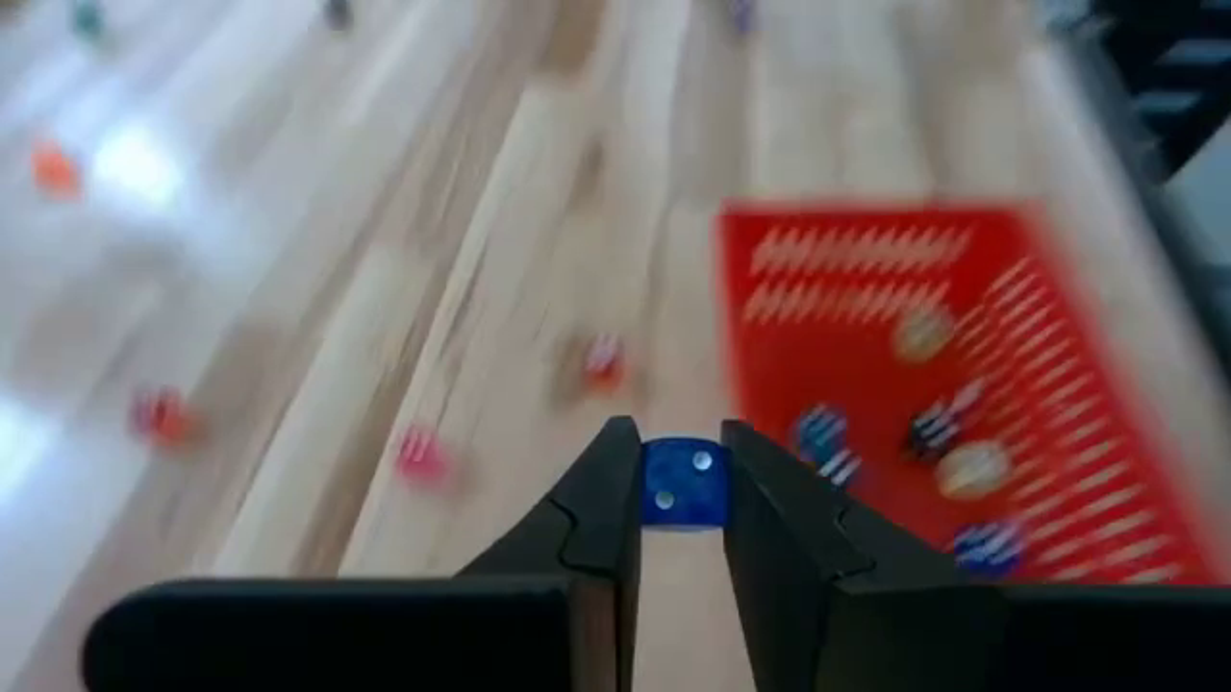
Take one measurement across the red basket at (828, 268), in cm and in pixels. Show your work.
True size ≈ 11.1 cm
Edges: (967, 208), (967, 523)
Size in the image = 523 − 208 = 315 px
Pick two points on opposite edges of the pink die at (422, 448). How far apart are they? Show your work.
True size ≈ 2.1 cm
Edges: (422, 427), (422, 481)
Size in the image = 481 − 427 = 54 px
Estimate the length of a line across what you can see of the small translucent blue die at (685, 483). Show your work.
True size ≈ 1.3 cm
Edges: (685, 439), (685, 529)
Size in the image = 529 − 439 = 90 px
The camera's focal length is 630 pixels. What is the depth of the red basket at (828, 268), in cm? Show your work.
Depth = focal length × true size / size in the image = 630 × 11.1 / 315 = 22.2 cm
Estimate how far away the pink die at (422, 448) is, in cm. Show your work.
Depth = focal length × true size / size in the image = 630 × 2.1 / 54 = 24.5 cm
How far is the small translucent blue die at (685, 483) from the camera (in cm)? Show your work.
Depth = focal length × true size / size in the image = 630 × 1.3 / 90 = 9.1 cm
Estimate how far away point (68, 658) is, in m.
0.20
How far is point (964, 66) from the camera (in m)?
0.37
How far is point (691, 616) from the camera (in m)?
0.20
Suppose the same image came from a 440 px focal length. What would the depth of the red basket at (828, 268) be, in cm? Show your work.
Depth = focal length × true size / size in the image = 440 × 11.1 / 315 = 15.5 cm
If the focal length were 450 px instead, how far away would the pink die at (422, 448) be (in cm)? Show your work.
Depth = focal length × true size / size in the image = 450 × 2.1 / 54 = 17.5 cm
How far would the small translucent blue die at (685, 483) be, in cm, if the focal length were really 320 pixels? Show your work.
Depth = focal length × true size / size in the image = 320 × 1.3 / 90 = 4.6 cm
